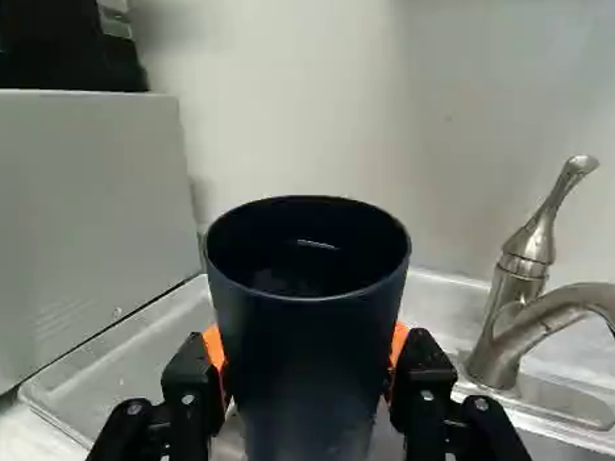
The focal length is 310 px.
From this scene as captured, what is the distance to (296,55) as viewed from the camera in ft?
1.527

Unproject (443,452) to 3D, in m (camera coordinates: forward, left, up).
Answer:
(0.095, -0.044, -0.072)

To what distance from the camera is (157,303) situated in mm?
490

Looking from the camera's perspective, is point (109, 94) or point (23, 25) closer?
point (23, 25)

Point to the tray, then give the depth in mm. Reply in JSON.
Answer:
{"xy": [121, 366], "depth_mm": 392}

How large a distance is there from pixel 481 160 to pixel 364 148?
0.152 m

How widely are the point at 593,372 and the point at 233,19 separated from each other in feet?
2.278

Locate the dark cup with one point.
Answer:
(306, 366)

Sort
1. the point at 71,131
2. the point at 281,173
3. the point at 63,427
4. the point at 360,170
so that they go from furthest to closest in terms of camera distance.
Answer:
the point at 281,173, the point at 360,170, the point at 71,131, the point at 63,427

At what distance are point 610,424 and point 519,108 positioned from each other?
1.201 feet

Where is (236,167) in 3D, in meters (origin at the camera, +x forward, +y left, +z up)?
(0.560, 0.124, 0.107)

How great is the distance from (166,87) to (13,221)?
13.89 inches

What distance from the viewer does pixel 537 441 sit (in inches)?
12.70

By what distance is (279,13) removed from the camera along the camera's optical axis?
1.503 ft

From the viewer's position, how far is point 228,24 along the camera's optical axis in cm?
49.1

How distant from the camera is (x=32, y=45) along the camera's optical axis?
0.336m

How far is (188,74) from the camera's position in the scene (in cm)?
54.3

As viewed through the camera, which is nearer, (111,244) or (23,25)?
(23,25)

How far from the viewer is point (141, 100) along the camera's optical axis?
0.429 m
